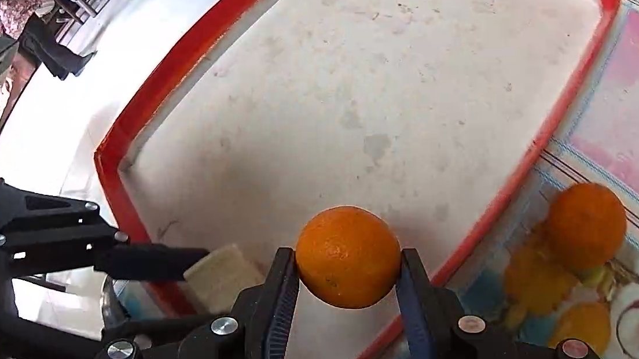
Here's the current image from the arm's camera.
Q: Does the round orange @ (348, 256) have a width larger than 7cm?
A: no
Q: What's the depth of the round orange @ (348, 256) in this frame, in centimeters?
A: 10.5cm
